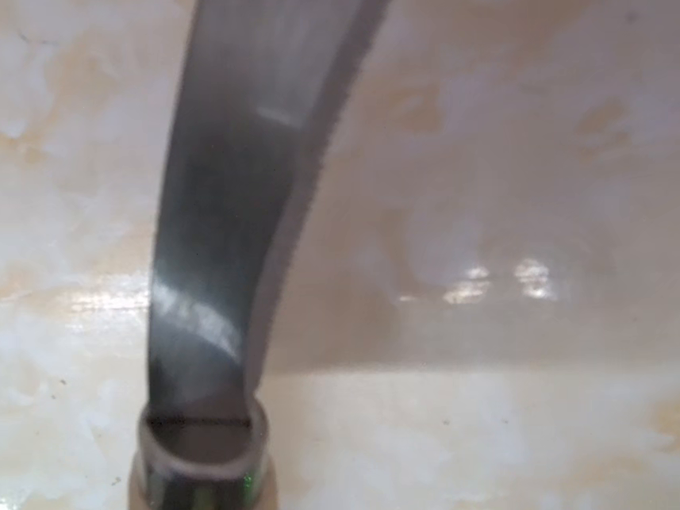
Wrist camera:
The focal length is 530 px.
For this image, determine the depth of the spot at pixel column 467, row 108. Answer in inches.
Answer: That's 3.9 inches.
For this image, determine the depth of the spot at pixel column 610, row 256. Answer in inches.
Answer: That's 4.3 inches.
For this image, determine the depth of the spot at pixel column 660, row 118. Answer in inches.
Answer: That's 4.0 inches.
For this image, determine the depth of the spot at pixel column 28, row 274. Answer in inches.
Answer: That's 4.4 inches.
